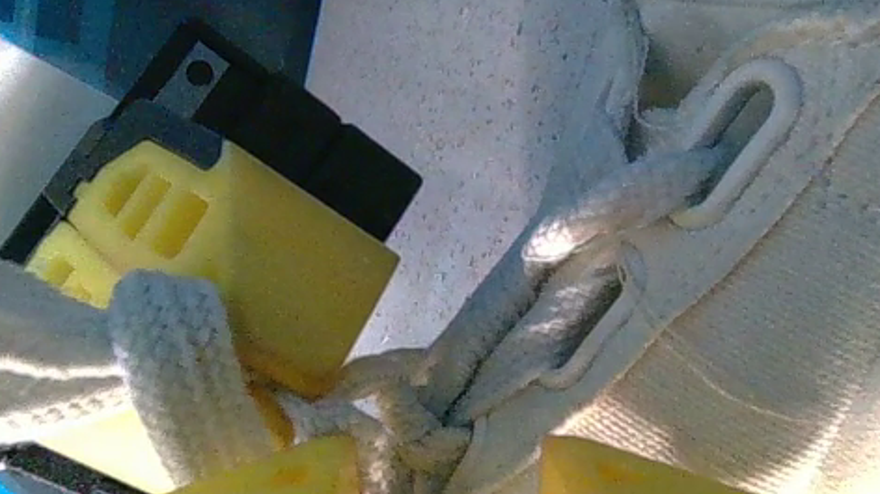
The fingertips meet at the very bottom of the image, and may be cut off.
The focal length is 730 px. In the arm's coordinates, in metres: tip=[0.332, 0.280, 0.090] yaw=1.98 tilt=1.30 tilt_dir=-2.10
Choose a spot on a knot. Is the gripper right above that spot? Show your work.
Knot: at (398, 446)
Where the gripper would land: (447, 472)
Error right in the picture: about -0.014 m
Error up in the picture: about 0.005 m
Picture right, in the arm's axes = (cos(yaw), sin(yaw)) = (cos(1.98), sin(1.98)) = (-0.398, 0.917)
Picture up, in the arm's axes = (-sin(yaw), cos(yaw)) = (-0.917, -0.398)
Move = error right * picture right + error up * picture up = -0.014 * (-0.398, 0.917) + 0.005 * (-0.917, -0.398) = (0.001, -0.015) m
New position = tip + move = (0.332, 0.280) + (0.001, -0.015) = (0.333, 0.265) m
Distance to move = sqrt(0.001^2 + (-0.015)^2) = 0.015 m
Lined up (within 0.02 m)? 0.015 < 0.02, so yes
